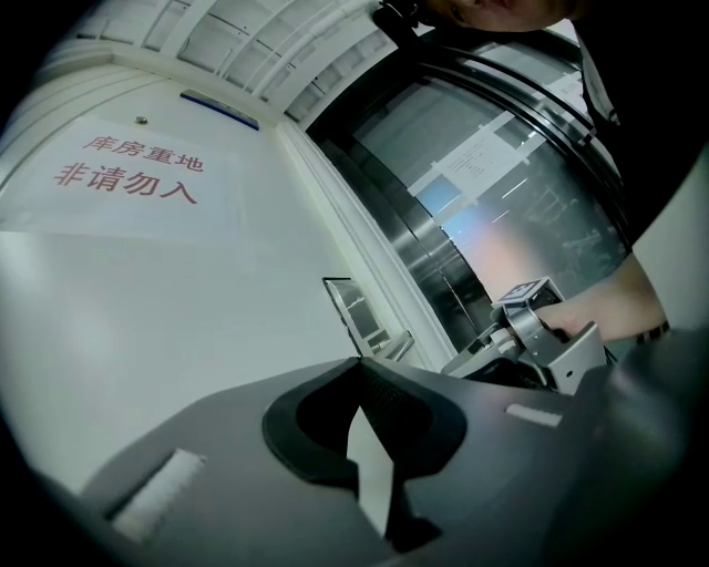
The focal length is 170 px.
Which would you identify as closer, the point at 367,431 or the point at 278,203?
the point at 367,431

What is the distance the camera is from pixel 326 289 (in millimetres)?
234

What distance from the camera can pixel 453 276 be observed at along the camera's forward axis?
586 mm

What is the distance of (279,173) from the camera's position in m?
0.339

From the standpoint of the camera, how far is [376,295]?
0.290 meters

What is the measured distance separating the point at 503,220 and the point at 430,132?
57.0 cm

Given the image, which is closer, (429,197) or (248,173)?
(248,173)

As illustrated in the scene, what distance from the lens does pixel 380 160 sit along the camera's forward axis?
2.551 feet

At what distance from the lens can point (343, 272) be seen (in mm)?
290

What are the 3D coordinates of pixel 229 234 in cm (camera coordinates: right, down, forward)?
(-14.4, -5.3, 16.0)

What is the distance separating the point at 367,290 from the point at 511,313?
21.7 cm

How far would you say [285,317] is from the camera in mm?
161

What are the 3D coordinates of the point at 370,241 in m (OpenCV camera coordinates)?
(0.031, -0.086, 0.363)

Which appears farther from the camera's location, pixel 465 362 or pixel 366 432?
pixel 465 362

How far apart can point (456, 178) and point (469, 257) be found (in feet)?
1.125

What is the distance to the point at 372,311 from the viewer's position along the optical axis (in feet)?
0.906

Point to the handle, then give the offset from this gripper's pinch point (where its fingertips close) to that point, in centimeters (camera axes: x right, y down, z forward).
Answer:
[398, 344], offset (4.0, 2.2, 7.4)

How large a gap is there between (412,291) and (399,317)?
0.296 ft
